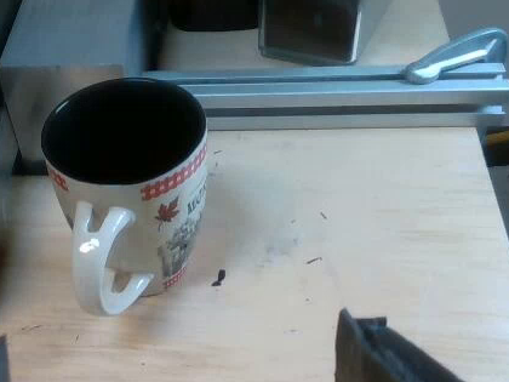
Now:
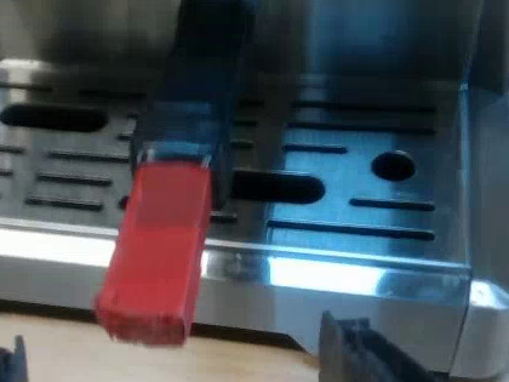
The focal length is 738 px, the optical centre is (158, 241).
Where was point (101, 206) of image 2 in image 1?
out of view
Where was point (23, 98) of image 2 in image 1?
out of view
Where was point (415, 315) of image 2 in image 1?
out of view
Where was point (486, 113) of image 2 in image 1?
out of view
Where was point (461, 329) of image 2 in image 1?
out of view
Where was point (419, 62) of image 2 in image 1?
out of view
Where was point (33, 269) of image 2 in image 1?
out of view
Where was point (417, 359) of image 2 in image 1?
out of view
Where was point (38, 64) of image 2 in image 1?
out of view
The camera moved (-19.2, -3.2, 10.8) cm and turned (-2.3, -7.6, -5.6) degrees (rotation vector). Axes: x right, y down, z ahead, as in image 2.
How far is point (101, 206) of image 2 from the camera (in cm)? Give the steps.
Match in image 1: out of view, so can't triangulate
Depth by eye ≈ 32.3 cm
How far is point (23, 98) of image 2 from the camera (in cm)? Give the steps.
Match in image 1: out of view, so can't triangulate
Depth by eye ≈ 37.5 cm
